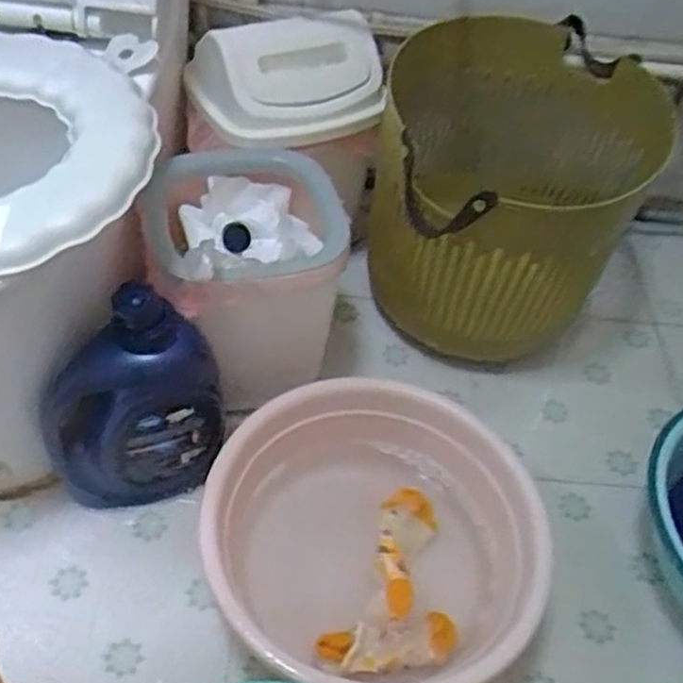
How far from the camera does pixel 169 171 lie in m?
0.950

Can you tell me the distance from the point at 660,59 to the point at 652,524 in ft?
2.270

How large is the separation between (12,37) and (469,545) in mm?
753

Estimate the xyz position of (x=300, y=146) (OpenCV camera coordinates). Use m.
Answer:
(-0.055, -0.258, 0.997)

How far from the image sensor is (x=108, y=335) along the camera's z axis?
2.514 ft

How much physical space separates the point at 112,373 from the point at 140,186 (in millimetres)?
204

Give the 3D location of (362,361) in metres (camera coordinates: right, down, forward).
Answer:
(0.031, 0.030, 1.126)

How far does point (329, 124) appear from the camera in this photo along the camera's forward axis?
0.986 m

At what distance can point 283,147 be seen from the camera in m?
0.967

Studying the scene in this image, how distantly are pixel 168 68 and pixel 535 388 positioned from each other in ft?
2.212

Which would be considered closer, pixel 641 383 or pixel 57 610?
pixel 57 610

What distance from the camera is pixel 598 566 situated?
0.932 metres

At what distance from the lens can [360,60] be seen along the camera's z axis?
38.21 inches

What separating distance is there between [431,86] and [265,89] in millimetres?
363

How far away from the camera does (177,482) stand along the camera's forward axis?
0.912 metres

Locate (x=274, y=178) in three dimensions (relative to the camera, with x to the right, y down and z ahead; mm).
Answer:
(-85, -208, 964)

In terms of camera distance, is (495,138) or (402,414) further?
(495,138)

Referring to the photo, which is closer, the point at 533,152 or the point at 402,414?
the point at 402,414

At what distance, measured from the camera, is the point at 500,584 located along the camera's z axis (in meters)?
0.837

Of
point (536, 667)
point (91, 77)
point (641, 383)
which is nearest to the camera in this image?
point (91, 77)

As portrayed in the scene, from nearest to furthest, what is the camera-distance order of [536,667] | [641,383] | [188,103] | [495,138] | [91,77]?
1. [91,77]
2. [536,667]
3. [188,103]
4. [641,383]
5. [495,138]

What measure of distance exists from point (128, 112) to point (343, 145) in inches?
13.81

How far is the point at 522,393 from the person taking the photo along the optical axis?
1.090 meters
